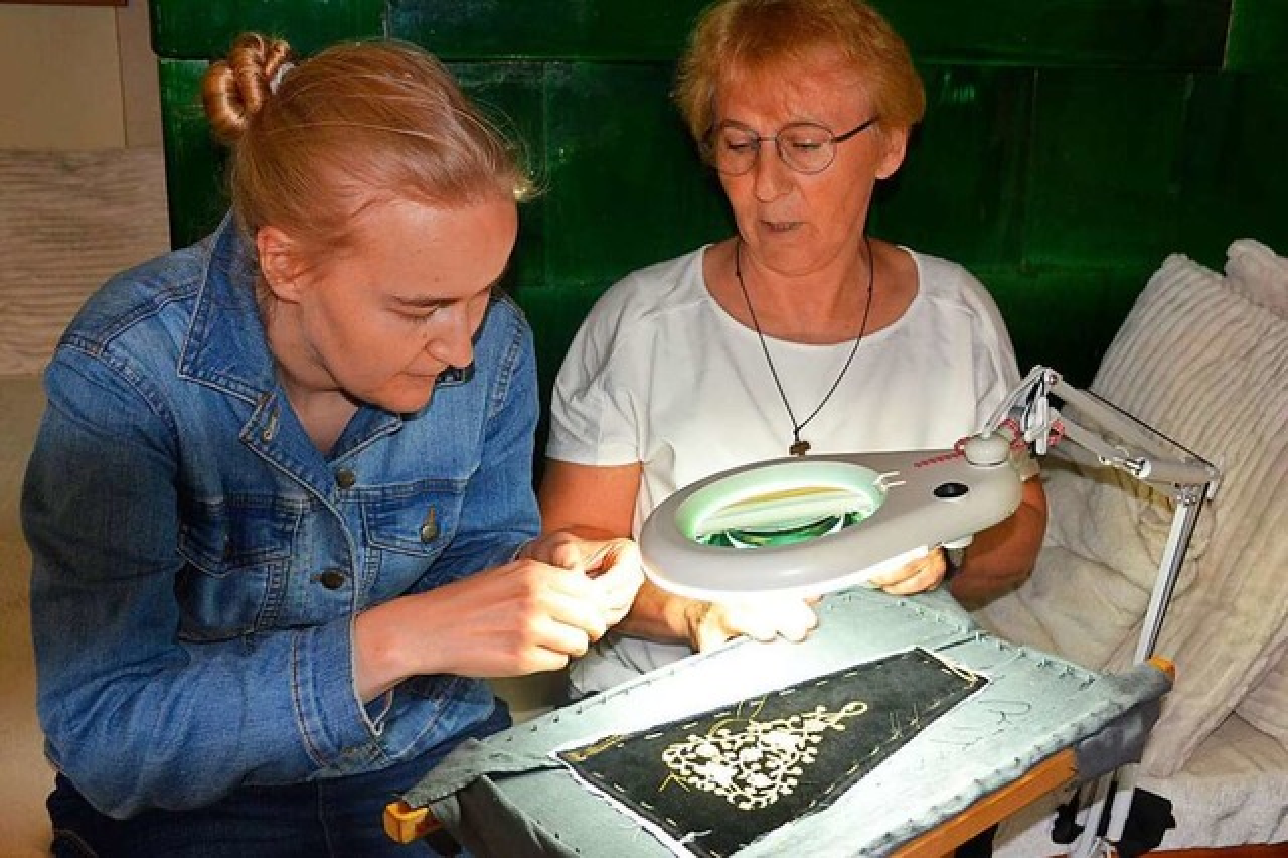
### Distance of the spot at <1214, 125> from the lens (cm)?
268.6 cm

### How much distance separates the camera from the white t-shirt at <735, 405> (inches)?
87.7 in

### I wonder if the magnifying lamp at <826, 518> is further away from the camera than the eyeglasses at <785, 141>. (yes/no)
no

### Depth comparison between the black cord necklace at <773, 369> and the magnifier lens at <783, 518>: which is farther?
the black cord necklace

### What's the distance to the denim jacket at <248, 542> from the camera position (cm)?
189.2 cm

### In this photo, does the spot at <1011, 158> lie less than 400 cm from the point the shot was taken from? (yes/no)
yes

